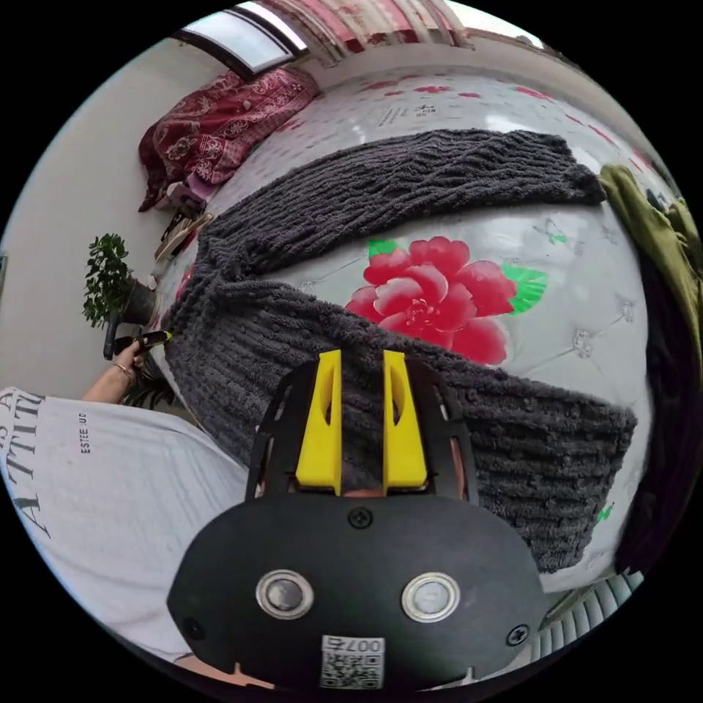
[request] Does the camera see the spot at (304, 299) at a greater distance than the spot at (215, 348)?
[reply] No
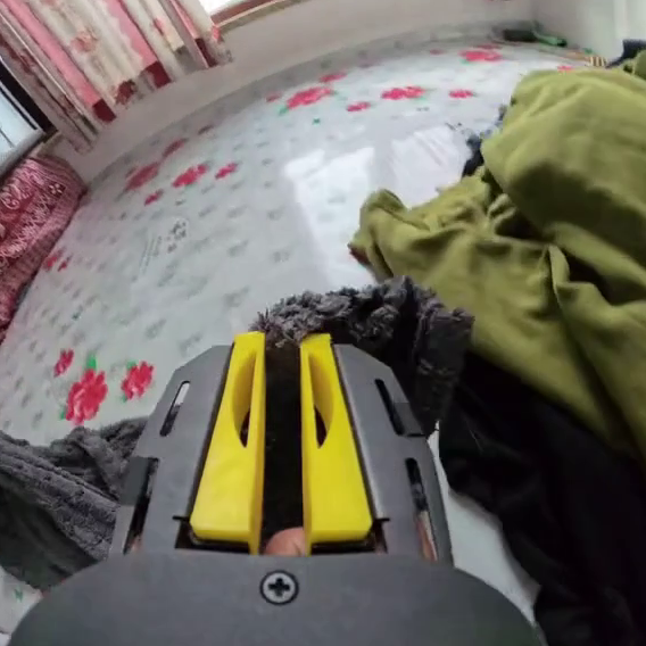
[request] Does the camera see the spot at (113, 396) at a greater distance than the spot at (164, 93)?
[reply] No
